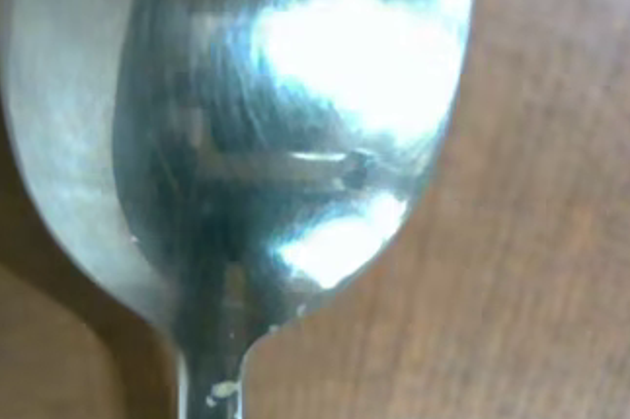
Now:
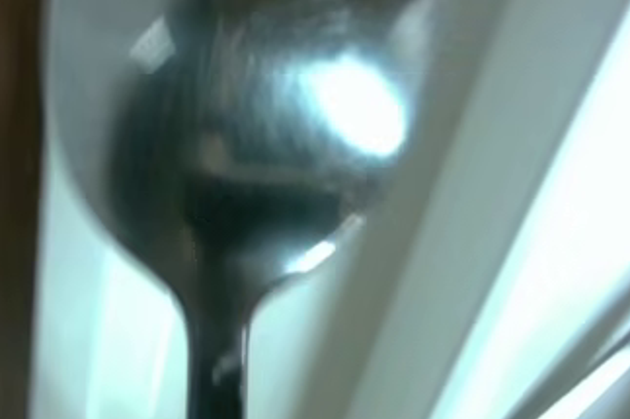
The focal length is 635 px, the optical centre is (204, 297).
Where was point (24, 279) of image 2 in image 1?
out of view
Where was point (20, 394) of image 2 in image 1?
out of view
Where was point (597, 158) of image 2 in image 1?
out of view
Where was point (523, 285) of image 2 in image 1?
out of view
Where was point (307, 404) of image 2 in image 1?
out of view
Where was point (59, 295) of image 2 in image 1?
out of view
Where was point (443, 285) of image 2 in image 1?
out of view
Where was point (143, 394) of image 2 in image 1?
out of view
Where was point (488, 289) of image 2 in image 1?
out of view
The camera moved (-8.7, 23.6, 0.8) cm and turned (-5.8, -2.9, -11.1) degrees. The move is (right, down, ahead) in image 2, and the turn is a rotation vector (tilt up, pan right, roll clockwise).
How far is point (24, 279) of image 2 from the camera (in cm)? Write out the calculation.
In image 1: out of view, so can't triangulate
Depth ≈ 23.9 cm
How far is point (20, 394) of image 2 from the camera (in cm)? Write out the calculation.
In image 1: out of view, so can't triangulate
Depth ≈ 26.6 cm
